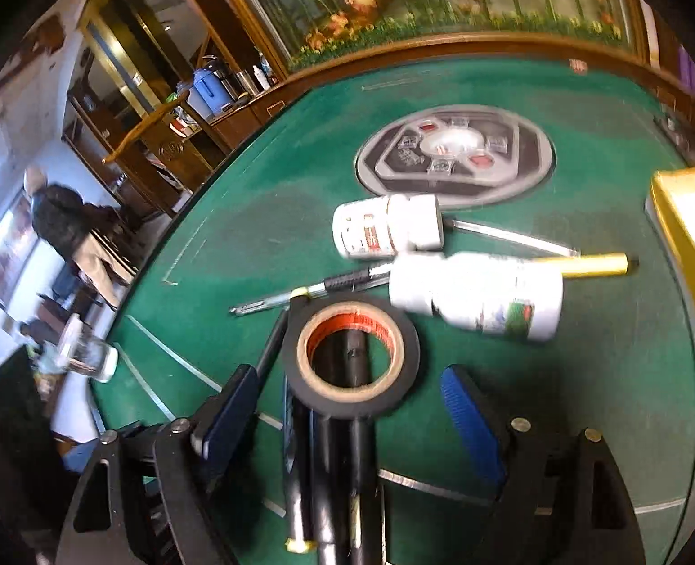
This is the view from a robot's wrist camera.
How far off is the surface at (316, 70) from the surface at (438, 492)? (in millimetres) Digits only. 1501
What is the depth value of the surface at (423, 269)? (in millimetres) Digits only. 126
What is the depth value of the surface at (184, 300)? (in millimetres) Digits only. 251
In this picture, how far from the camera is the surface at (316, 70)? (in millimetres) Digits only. 1056
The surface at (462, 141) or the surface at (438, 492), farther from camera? surface at (462, 141)
